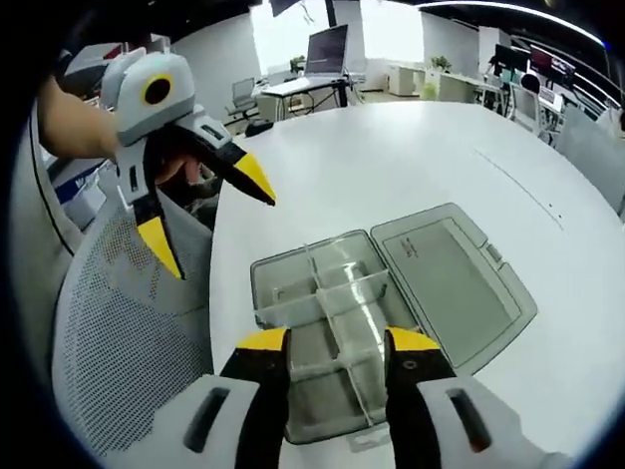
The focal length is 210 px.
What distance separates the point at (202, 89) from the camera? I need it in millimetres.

around 3060 mm

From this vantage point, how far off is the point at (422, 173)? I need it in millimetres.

around 323 mm

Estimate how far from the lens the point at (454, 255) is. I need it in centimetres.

around 18.0 cm

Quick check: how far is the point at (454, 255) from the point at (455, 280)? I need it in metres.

around 0.030 m

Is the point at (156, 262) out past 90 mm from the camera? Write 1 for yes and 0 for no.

1

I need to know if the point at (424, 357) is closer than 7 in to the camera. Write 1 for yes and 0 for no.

1

